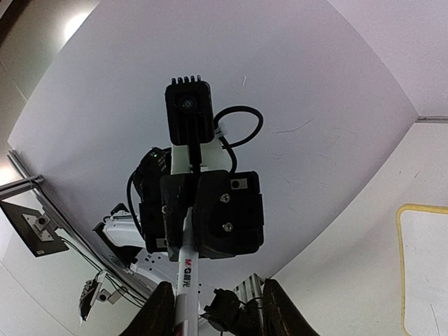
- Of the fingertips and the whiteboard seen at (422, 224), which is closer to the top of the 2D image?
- The whiteboard seen at (422, 224).
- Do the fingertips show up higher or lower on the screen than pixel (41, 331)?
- Higher.
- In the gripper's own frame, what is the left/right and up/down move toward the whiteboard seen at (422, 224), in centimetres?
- Right: 20.9 cm, down: 4.6 cm.
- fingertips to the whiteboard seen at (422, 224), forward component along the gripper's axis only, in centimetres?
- 7.6 cm.
